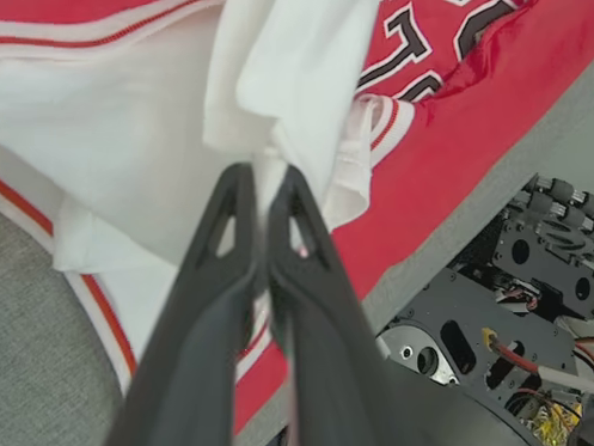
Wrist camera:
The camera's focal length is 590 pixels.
Checking: how far is the point at <103, 403> from my camera right now (centimeters)? No need to be exact.
Answer:
Approximately 22cm
Checking: how far is the point at <536, 150> from my camera right now (centimeters)? No need to be exact.
Answer:
Approximately 35cm
Checking: how far is the point at <565, 201> from my camera right now (centimeters)? No need to be exact.
Answer:
Approximately 61cm
